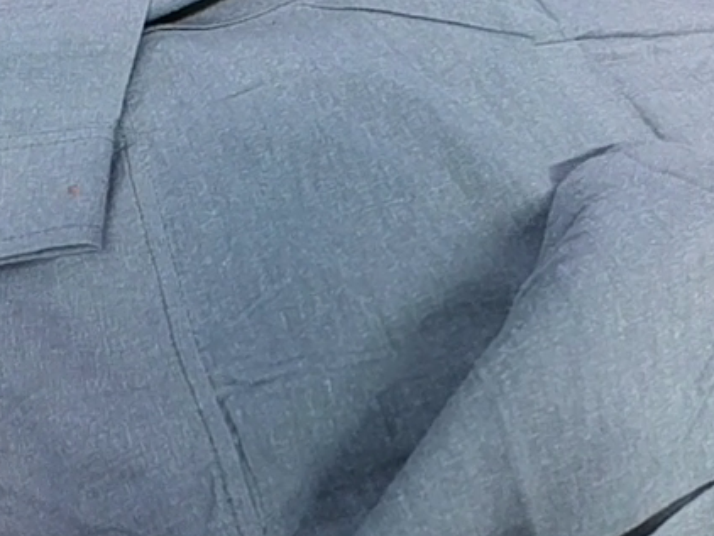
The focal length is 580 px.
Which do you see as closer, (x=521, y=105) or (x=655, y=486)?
(x=655, y=486)

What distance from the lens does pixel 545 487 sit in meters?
0.125

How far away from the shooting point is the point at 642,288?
0.147m

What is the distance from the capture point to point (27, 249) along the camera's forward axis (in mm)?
160

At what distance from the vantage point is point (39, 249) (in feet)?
0.528

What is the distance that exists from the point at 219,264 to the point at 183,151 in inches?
1.84

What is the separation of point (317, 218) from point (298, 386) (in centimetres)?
5.8

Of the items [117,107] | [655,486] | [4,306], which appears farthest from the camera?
[117,107]

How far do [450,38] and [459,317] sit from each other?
0.453 ft

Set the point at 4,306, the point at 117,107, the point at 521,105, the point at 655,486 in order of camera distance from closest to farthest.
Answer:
the point at 655,486
the point at 4,306
the point at 117,107
the point at 521,105

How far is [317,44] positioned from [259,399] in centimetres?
14.8

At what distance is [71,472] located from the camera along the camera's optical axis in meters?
0.138

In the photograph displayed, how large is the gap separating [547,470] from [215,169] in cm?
14.0

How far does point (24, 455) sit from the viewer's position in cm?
13.8

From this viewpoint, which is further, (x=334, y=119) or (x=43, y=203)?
(x=334, y=119)

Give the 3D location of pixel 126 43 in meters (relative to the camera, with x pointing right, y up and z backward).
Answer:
(-0.090, 0.088, -0.204)

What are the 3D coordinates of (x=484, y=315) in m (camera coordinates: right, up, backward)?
(0.038, -0.014, -0.171)

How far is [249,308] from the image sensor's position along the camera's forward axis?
0.554ft

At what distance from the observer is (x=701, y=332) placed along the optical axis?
153 millimetres

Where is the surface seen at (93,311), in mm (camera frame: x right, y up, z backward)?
(-79, -12, -162)

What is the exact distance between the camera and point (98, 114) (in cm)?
18.8

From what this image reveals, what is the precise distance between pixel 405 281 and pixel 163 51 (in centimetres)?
13.6

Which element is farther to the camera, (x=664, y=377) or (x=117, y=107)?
(x=117, y=107)
